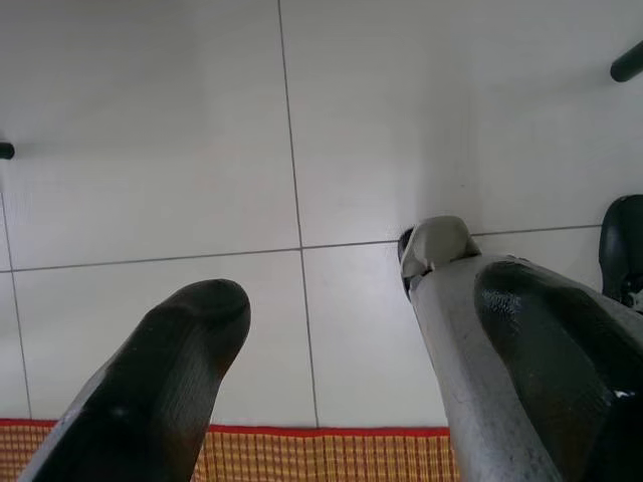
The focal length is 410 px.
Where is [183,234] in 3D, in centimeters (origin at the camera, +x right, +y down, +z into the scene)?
(-22.7, -1.0, 64.9)

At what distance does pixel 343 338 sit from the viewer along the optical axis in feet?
2.041

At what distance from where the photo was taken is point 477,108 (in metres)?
0.548

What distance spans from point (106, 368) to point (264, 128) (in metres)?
0.560

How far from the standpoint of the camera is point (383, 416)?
0.626 metres

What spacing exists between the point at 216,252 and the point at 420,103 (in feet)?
1.222

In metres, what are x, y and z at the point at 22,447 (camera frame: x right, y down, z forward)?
(-0.542, 0.368, 0.728)

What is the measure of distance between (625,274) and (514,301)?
56.6cm

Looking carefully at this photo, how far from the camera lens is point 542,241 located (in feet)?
1.858

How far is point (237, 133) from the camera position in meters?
0.599

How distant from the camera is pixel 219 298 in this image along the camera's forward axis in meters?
0.090

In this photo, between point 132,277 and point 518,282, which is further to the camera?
point 132,277

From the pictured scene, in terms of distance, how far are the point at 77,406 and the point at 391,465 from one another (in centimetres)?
65.8

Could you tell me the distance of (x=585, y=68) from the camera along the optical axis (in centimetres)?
52.0

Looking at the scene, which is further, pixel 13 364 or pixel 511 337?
pixel 13 364

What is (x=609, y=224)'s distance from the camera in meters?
0.535

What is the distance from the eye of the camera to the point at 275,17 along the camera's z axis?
0.560m

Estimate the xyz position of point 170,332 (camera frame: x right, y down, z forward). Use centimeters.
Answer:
(-2.7, 1.6, 7.0)

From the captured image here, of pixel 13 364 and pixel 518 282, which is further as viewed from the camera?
pixel 13 364

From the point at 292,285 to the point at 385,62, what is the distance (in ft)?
1.130

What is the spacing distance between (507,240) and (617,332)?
54.8 centimetres
